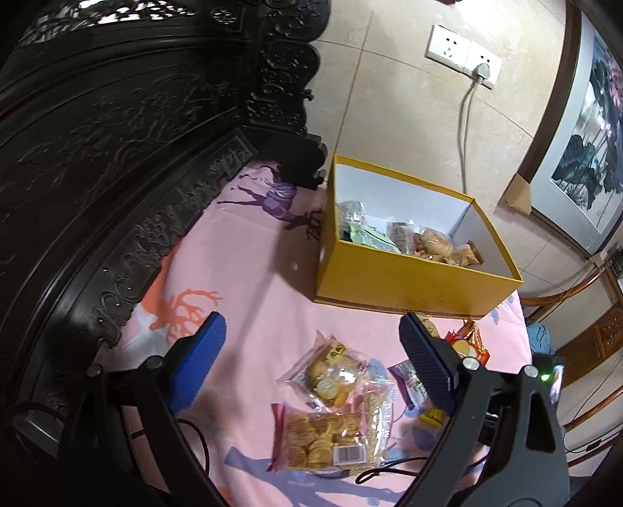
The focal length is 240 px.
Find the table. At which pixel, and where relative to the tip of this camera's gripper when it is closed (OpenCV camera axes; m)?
(249, 273), offset (-0.088, 0.002, 0.209)

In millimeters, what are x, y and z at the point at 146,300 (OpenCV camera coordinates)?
(-223, 71, 265)

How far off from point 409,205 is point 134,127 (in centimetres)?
48.2

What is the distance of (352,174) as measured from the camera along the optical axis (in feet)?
1.385

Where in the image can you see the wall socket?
(461,57)

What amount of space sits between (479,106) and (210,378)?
69.0 cm

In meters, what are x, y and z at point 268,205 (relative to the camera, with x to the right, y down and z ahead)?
(-0.081, -0.082, 0.451)

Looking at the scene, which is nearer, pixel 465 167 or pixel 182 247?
pixel 182 247

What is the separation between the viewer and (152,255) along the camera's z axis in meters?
0.242

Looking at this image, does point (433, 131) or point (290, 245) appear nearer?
point (290, 245)

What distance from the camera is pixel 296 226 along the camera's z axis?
429 millimetres

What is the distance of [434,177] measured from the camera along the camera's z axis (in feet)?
1.705

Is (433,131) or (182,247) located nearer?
(182,247)

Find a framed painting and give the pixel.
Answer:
(588, 156)

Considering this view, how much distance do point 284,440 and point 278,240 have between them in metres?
0.299

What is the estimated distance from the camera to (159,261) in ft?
0.817

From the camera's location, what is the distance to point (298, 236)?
412 mm

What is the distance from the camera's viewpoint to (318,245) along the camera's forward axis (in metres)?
0.404

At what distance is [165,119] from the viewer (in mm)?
231

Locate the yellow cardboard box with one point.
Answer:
[397, 273]

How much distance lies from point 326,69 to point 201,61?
0.905 ft
